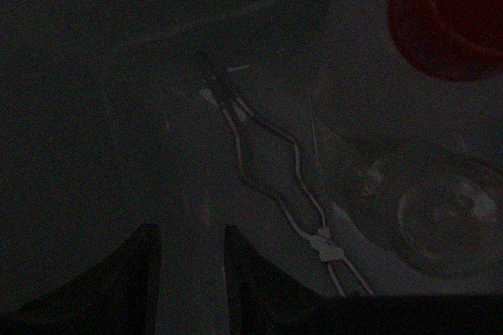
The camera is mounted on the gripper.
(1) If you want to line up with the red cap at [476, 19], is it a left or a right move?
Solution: Right
